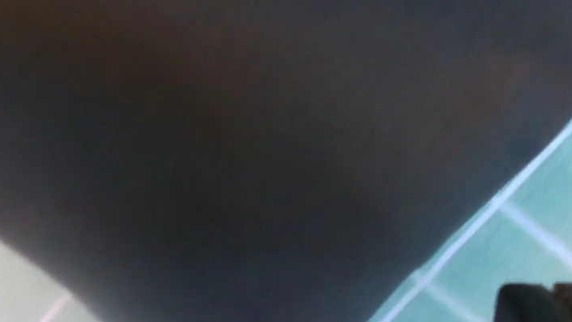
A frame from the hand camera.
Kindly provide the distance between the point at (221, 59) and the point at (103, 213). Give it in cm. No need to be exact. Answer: 6 centimeters
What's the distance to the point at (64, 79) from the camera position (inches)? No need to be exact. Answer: 9 inches
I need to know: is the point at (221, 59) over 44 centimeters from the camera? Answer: no
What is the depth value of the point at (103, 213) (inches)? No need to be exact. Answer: 9 inches
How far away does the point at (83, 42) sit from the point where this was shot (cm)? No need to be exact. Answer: 22 centimeters
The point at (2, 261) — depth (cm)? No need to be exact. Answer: 26 centimeters
